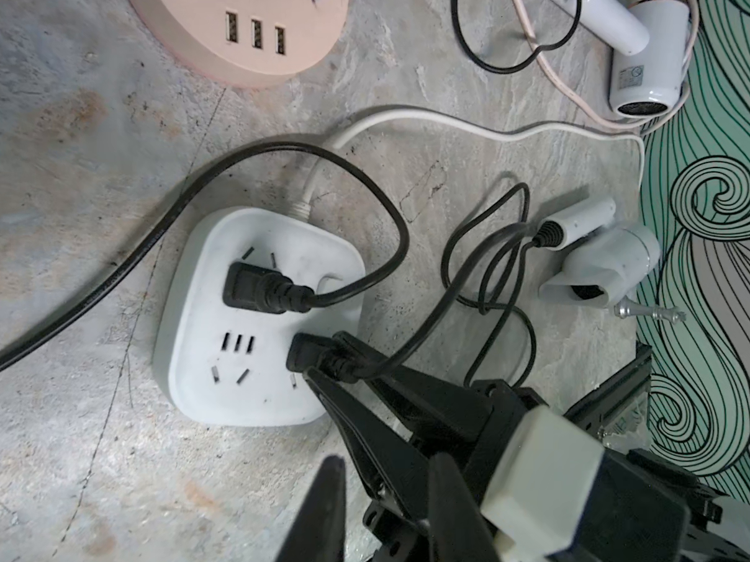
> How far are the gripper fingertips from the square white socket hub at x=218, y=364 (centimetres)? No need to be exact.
Approximately 13 cm.
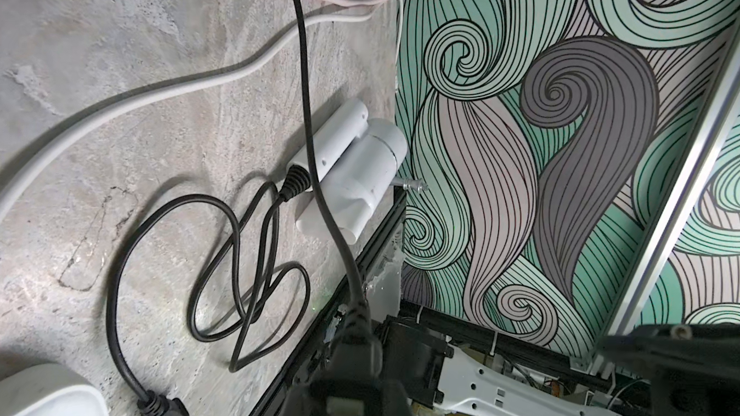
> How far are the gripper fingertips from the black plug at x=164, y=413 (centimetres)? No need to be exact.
Approximately 20 cm.
